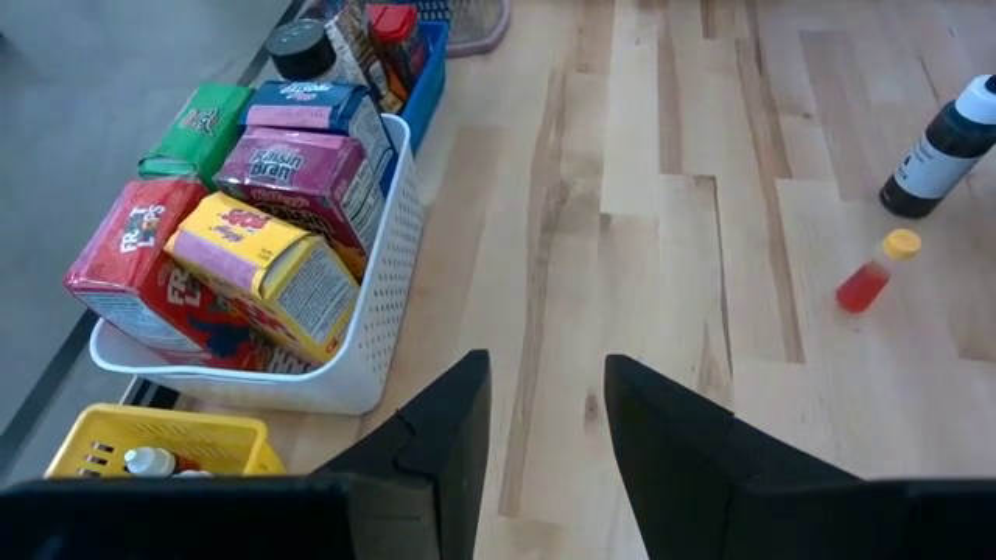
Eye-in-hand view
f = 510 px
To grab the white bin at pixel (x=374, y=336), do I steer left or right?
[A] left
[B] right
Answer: [A] left
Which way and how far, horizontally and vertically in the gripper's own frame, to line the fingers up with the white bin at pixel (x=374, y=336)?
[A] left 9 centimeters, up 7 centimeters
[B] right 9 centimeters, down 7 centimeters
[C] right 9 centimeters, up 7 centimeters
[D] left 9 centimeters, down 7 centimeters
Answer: [D] left 9 centimeters, down 7 centimeters
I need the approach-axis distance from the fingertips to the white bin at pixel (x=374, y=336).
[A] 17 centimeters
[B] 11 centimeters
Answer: [A] 17 centimeters
